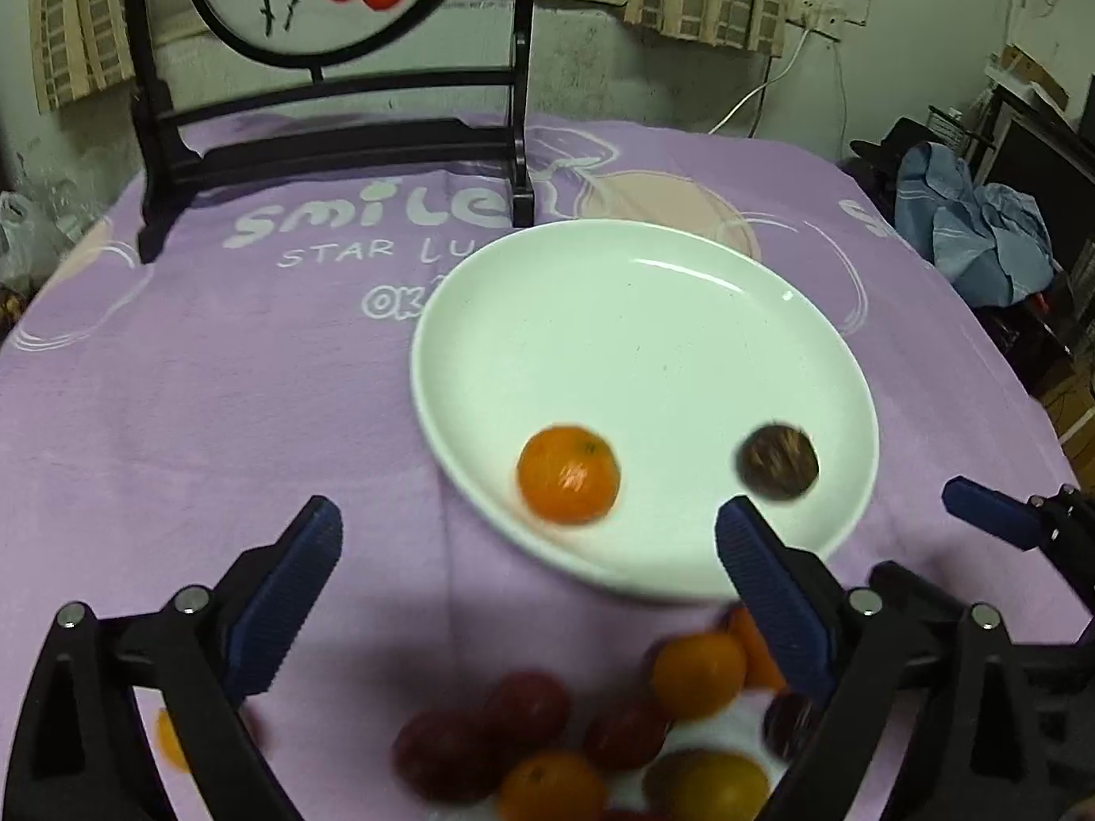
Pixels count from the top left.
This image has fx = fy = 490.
If claim one is that the white oval plate at (652, 337) is narrower than the smooth orange fruit at (568, 473) and claim two is that the white oval plate at (652, 337) is wider than the smooth orange fruit at (568, 473), which is mistaken, claim one or claim two? Claim one.
Looking at this photo's reflection in a mirror, which side of the picture is the purple cloth at (163, 412) on, right or left? Right.
Could a hand that only just wraps around the smooth orange fruit at (568, 473) manage to wrap around the white oval plate at (652, 337)? No.
